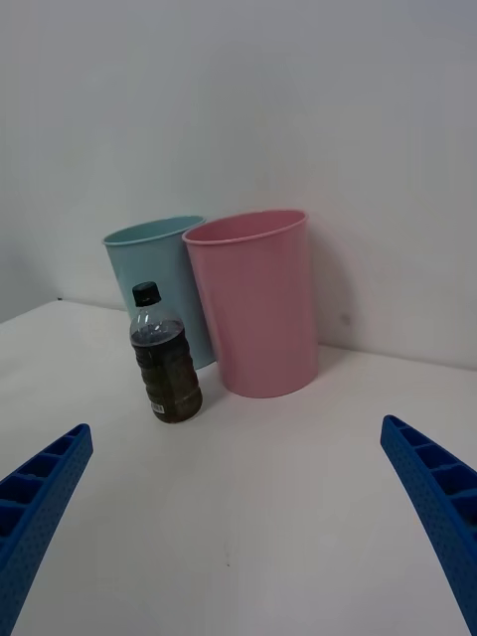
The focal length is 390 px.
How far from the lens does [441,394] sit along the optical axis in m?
0.47

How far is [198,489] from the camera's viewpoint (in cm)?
40.6

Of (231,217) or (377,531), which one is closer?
(377,531)

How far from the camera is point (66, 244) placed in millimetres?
980

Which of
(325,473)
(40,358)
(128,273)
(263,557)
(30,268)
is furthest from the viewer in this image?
(30,268)

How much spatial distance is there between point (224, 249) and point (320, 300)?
0.724ft

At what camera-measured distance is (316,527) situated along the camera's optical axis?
34.2 cm

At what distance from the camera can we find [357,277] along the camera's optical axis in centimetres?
55.0

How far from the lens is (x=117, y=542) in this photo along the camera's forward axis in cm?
36.5

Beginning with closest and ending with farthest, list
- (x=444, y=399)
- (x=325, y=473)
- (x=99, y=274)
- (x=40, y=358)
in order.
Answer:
(x=325, y=473)
(x=444, y=399)
(x=40, y=358)
(x=99, y=274)

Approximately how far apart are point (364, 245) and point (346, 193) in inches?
2.90

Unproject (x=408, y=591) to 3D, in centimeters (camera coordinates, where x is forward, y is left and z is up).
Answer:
(28.2, -12.8, -19.8)

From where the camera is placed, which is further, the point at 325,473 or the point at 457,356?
the point at 457,356

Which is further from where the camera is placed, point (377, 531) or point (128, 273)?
point (128, 273)

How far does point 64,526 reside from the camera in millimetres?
393

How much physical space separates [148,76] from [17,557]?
69.1cm

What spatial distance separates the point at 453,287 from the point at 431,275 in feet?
0.10

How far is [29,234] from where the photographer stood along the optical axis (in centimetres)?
107.2

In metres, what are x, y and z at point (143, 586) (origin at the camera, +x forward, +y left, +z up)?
(0.322, 0.076, -0.222)

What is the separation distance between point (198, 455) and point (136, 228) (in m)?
0.40

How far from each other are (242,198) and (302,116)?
0.15 meters

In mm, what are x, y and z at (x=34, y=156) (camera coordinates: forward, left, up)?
(896, 463, 381)

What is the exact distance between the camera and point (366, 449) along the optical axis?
1.356ft
